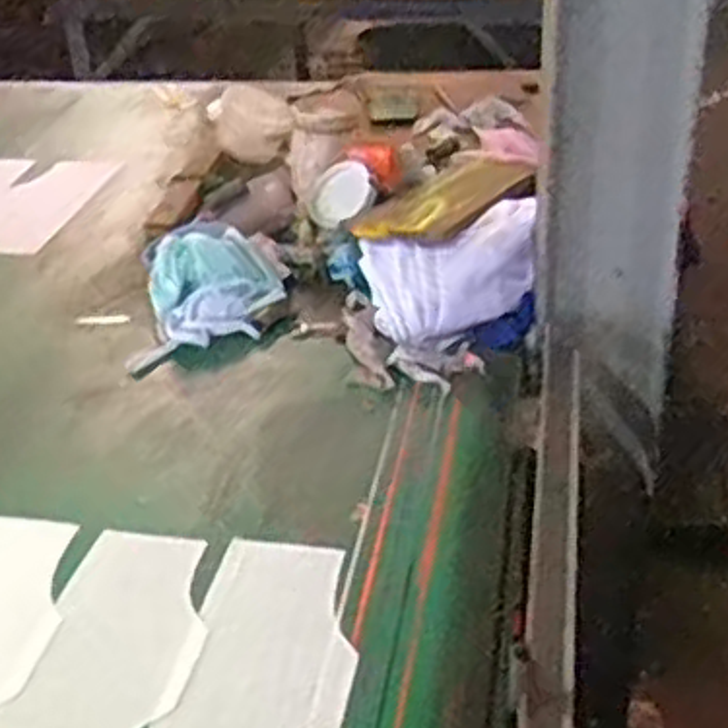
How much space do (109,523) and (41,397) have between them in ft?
0.900

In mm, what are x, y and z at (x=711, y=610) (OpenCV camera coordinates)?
(626, 443, 1970)

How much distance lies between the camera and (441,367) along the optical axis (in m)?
1.168

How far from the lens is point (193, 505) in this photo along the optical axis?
3.370 ft

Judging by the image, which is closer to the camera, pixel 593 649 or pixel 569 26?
pixel 569 26

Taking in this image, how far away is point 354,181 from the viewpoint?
1389mm

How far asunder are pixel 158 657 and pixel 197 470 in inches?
9.44

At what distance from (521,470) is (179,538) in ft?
1.040

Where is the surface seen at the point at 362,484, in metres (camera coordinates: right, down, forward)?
(-0.002, 0.110, 1.011)

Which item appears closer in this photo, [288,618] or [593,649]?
[288,618]

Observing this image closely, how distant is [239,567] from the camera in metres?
0.939

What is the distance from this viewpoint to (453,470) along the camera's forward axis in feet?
3.405

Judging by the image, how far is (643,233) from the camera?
3.934 ft

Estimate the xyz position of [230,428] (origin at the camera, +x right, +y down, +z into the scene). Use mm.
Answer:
(-137, 65, 1120)

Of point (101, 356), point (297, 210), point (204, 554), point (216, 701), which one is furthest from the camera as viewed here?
point (297, 210)

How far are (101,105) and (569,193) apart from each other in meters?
1.215

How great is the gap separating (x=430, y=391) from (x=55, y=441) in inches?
15.34

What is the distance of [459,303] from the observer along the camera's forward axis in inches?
48.19

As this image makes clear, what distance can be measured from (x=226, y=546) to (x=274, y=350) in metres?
0.314

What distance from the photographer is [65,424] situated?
1166 mm

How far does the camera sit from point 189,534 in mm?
1005

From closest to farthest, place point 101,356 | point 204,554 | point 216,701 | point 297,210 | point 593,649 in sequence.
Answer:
point 216,701 < point 204,554 < point 101,356 < point 297,210 < point 593,649

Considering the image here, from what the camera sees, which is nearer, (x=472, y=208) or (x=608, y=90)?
(x=608, y=90)
